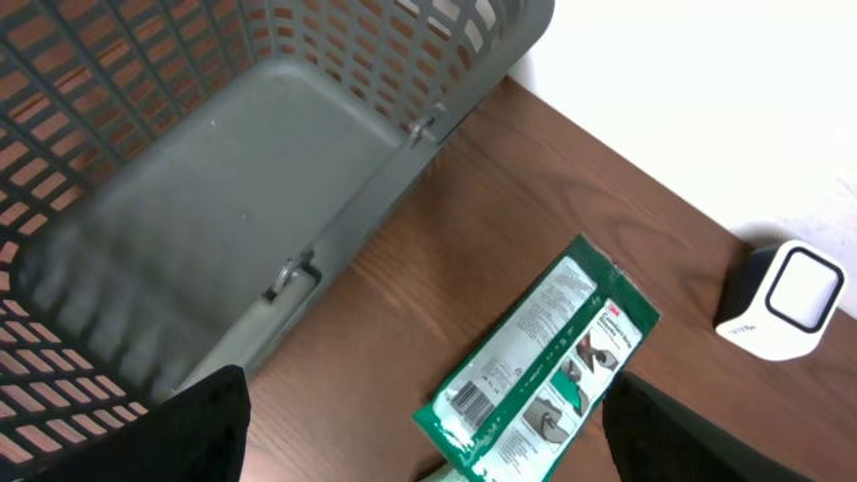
Q: Quick one: lateral offset from the jaws to the green packet at 504,415?
1. right: 7.1 cm
2. left: 7.1 cm
A: 1
Q: How far must the jaws travel forward to reach the level of the green packet at 504,415?
1. 84.8 cm
2. 23.5 cm
3. 12.4 cm
4. 44.6 cm
A: 2
Q: Going by the picture from the wrist, should the gripper shift up or shift down to point at the green packet at 504,415?
1. down
2. up
A: 1
